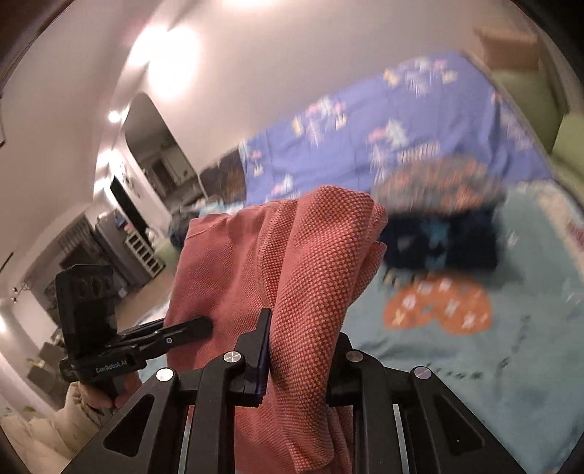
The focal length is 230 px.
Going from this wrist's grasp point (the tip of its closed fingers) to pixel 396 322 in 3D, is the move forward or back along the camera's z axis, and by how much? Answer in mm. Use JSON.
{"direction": "forward", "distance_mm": 119}

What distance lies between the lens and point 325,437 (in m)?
0.07

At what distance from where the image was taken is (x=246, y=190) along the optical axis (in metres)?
1.35

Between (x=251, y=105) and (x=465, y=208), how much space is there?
1.48 metres

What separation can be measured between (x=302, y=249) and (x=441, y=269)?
27.0cm

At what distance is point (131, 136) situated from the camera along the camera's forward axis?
2296mm

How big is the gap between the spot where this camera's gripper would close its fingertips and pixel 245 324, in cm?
3.4

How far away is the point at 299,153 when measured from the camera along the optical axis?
1089 mm

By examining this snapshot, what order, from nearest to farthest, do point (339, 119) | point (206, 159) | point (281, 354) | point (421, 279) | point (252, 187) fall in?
point (281, 354) < point (421, 279) < point (339, 119) < point (252, 187) < point (206, 159)

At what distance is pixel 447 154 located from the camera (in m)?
0.56

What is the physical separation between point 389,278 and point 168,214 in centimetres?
315.2

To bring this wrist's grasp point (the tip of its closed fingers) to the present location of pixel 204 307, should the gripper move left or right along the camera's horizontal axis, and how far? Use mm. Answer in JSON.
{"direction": "left", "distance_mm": 71}

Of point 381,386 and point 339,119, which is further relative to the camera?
point 339,119

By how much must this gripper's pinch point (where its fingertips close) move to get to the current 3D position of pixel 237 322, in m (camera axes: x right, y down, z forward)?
(-0.038, 0.006, 0.012)

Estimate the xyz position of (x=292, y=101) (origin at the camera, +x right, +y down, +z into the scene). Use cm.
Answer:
(-0.7, -93.5, 112.6)

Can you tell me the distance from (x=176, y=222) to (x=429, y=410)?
5.058 ft

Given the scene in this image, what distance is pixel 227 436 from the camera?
44 mm

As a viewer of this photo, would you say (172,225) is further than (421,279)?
Yes

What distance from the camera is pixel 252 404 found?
0.06m

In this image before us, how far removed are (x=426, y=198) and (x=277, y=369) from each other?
0.28 meters

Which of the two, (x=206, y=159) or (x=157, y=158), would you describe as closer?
(x=206, y=159)

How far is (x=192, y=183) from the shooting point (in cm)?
362.6

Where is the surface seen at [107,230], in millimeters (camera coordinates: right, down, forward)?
(-3547, -511, 3207)

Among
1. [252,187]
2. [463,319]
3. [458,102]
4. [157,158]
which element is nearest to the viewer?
[463,319]

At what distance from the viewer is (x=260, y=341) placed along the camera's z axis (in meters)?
0.09

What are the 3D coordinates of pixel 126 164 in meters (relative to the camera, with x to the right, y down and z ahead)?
(-2.384, -1.317, 2.381)
